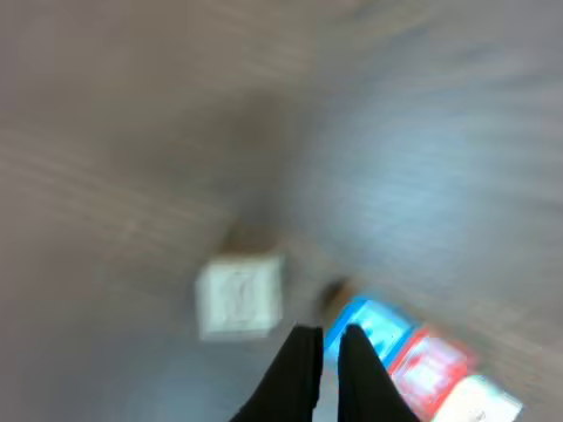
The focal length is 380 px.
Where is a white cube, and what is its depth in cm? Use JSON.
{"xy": [239, 297], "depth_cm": 18.8}
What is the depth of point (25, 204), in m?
0.184
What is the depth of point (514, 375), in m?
0.195
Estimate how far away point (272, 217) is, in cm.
18.7
